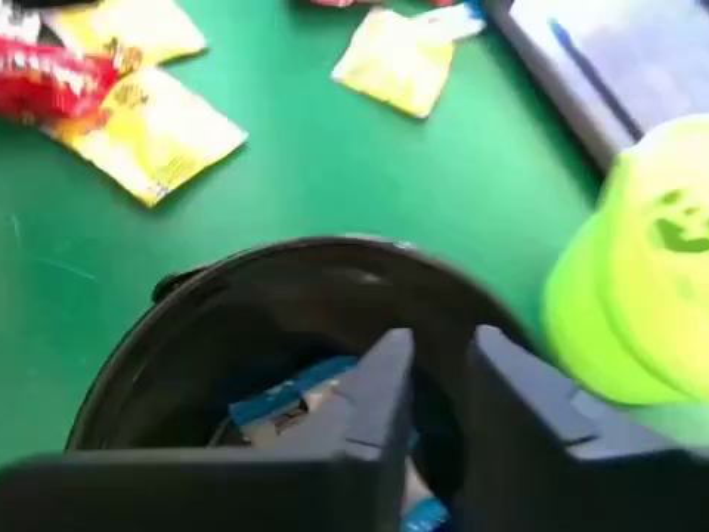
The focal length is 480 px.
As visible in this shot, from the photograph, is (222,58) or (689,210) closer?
(689,210)

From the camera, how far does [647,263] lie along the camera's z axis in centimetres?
18.9

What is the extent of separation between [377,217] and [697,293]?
0.219 meters

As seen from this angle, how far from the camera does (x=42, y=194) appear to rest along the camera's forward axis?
0.906ft

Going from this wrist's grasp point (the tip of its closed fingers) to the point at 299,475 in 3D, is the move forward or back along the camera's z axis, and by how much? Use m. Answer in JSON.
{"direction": "back", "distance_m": 0.073}

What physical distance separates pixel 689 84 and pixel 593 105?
2.070 meters

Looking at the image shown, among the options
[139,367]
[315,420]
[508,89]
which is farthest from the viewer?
[508,89]

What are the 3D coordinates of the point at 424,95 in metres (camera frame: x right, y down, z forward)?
(0.053, -0.128, 0.356)

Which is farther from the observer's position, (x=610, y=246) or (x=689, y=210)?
(x=689, y=210)

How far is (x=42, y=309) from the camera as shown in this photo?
0.820 ft

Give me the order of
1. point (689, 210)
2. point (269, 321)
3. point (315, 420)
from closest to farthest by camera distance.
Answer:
point (315, 420) → point (269, 321) → point (689, 210)

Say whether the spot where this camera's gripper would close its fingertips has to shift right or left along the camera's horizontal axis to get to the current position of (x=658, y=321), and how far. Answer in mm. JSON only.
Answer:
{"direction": "right", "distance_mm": 109}

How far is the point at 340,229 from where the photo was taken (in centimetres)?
29.8

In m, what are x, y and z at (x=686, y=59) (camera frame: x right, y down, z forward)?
(1.479, -0.923, 1.987)

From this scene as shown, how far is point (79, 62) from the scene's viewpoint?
0.302 metres

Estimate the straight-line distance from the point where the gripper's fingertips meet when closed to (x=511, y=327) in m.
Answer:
0.063

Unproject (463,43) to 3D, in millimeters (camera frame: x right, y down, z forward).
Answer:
(93, -190, 401)

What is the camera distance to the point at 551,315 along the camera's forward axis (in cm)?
28.3

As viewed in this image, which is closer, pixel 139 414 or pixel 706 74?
pixel 139 414

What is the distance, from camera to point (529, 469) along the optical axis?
0.219ft

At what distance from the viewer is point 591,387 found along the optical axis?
277 millimetres

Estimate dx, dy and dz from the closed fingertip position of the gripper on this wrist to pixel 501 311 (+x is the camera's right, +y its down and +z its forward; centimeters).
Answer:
(2.9, -0.3, 5.4)

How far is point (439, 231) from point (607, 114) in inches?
7.50

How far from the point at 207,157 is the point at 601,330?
9.67 inches

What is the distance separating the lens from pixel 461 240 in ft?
1.024

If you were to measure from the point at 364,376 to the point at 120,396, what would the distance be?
3.61 inches

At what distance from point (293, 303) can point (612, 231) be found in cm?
14.7
